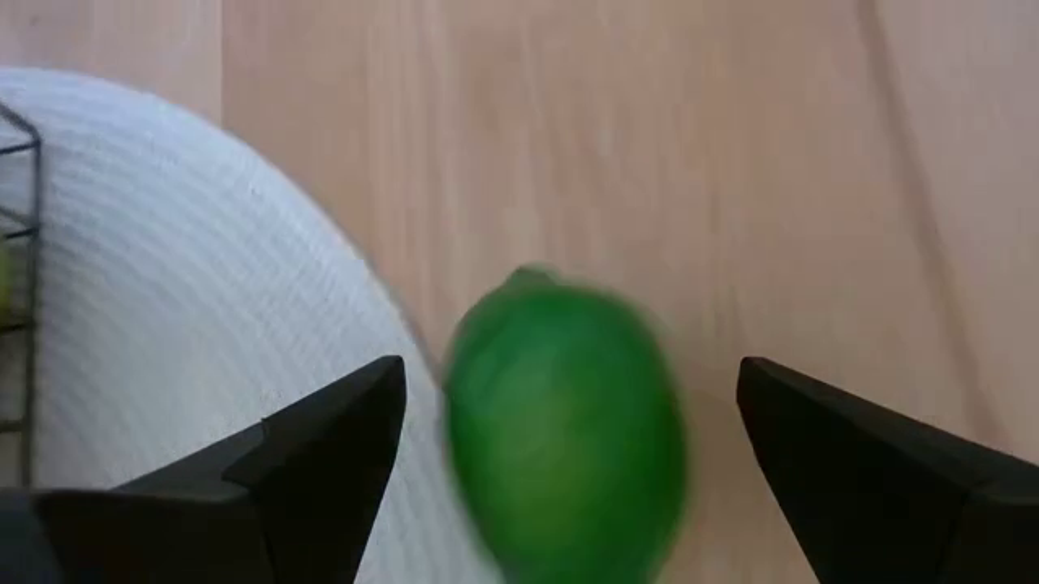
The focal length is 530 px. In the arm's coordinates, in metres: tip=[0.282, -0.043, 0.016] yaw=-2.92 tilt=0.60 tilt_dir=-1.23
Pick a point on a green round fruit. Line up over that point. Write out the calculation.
Green round fruit: at (564, 419)
Going straight down, the gripper lands at: (572, 388)
Error right in the picture ~ -0.002 m
Error up in the picture ~ -0.007 m
Picture right, in the arm's axes = (cos(yaw), sin(yaw)) = (cos(-2.92), sin(-2.92)) = (-0.976, -0.220)
Picture up, in the arm's axes = (-sin(yaw), cos(yaw)) = (0.220, -0.976)
Move = error right * picture right + error up * picture up = -0.002 * (-0.976, -0.220) + (-0.007) * (0.220, -0.976) = (0.000, 0.007) m
Target = tip + move = (0.282, -0.043) + (0.000, 0.007) = (0.282, -0.036) m
Length of the move = sqrt(0.000**2 + 0.007**2) = 0.007 m
Already lined up (within 0.02 m)? 0.007 < 0.02, so yes
